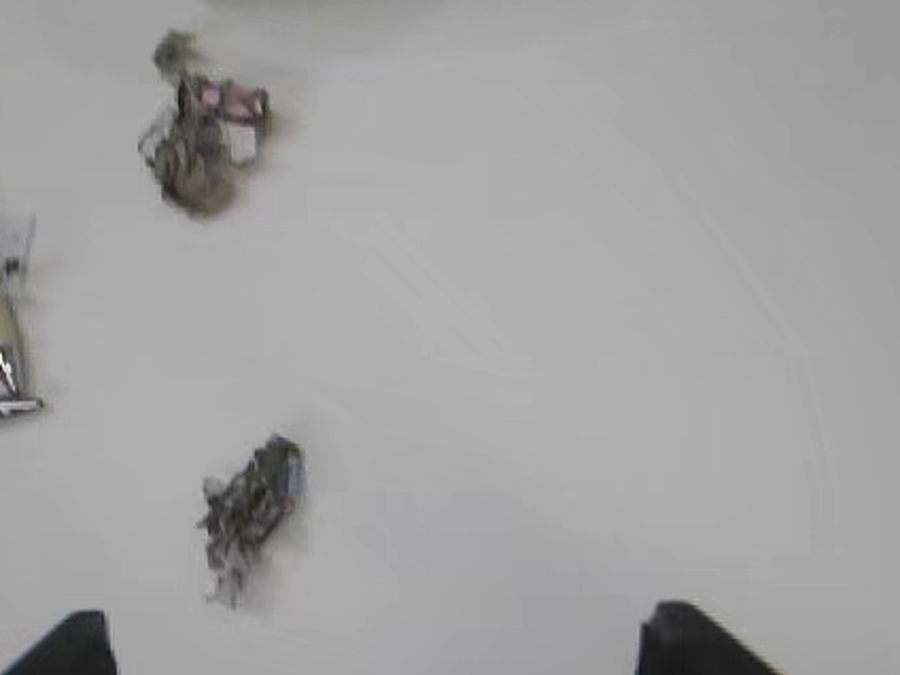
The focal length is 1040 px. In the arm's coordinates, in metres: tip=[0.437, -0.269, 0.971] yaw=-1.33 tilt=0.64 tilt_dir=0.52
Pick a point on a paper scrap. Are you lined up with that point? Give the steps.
Paper scrap: at (251, 514)
Where the gripper would land if it went straight down: (490, 621)
Error right in the image ≈ -0.071 m
Error up in the image ≈ 0.033 m
Image right, in the arm's axes = (cos(yaw), sin(yaw)) = (cos(-1.33), sin(-1.33)) = (0.238, -0.971)
Image up, in the arm's axes = (-sin(yaw), cos(yaw)) = (0.971, 0.238)
Move = error right × image right + error up × image up = -0.071 × (0.238, -0.971) + 0.033 × (0.971, 0.238) = (0.015, 0.077) m
New position = tip + move = (0.437, -0.269) + (0.015, 0.077) = (0.452, -0.192) m
Distance to move = √(0.015² + 0.077²) = 0.078 m
Lined up (within 0.02 m)? 0.078 ≥ 0.02, so no
